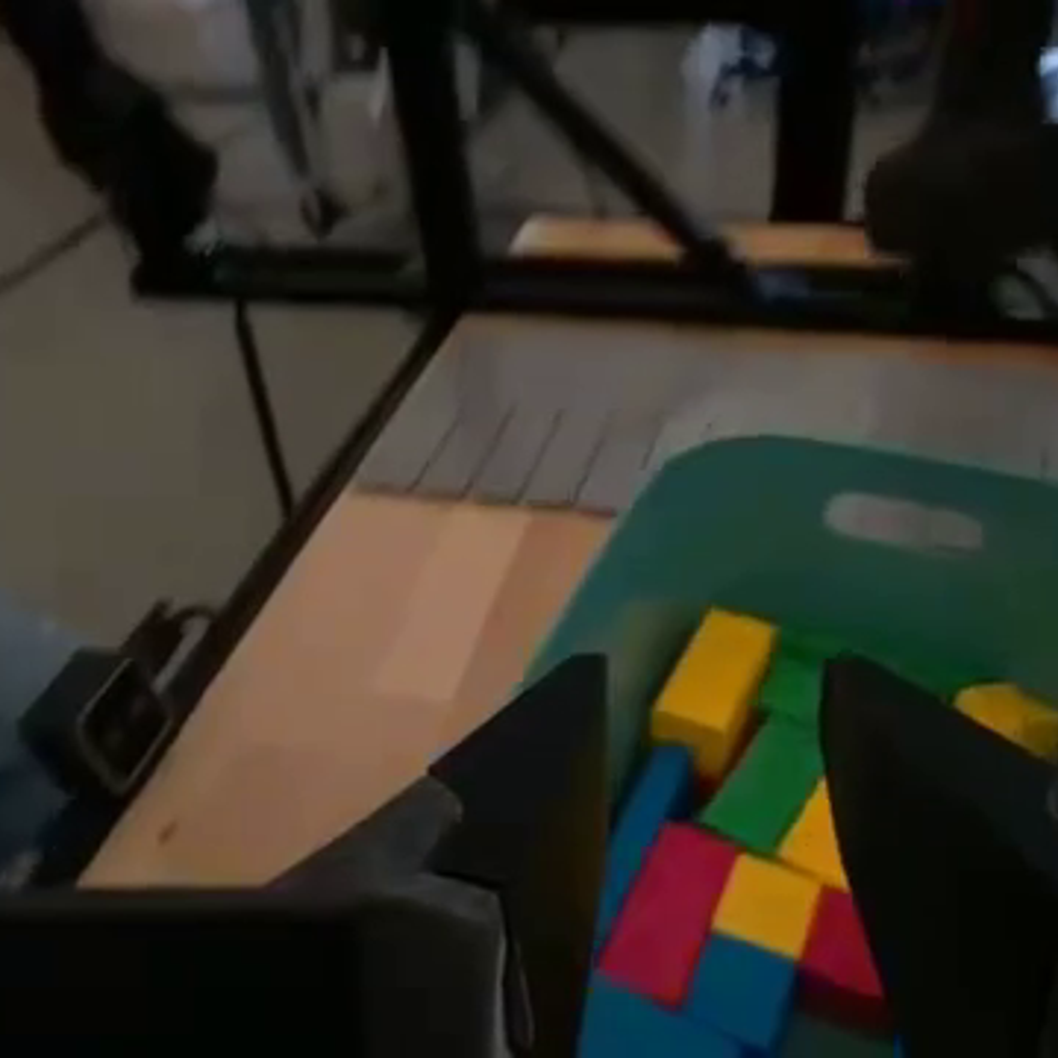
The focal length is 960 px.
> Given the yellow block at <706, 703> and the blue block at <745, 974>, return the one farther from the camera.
The yellow block.
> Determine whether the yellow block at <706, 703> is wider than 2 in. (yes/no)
No.
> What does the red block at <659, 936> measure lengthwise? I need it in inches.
2.3 in.
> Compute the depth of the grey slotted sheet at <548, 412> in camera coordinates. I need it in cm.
62.4 cm.
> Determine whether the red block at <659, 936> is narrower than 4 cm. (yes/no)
Yes.
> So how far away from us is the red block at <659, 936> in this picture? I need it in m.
0.313 m.
